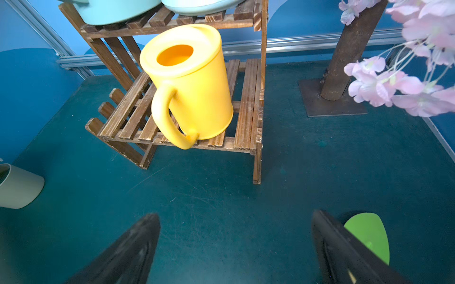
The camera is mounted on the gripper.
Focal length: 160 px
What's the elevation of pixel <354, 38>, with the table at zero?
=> approx. 16 cm
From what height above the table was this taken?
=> approx. 35 cm
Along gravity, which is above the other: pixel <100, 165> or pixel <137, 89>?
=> pixel <137, 89>
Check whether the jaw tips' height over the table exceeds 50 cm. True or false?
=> false
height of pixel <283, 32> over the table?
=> approx. 9 cm
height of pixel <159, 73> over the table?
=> approx. 27 cm
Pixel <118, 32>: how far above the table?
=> approx. 26 cm
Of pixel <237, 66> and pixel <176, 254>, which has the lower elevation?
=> pixel <176, 254>
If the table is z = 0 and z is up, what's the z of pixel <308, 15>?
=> approx. 13 cm
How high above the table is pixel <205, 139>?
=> approx. 15 cm
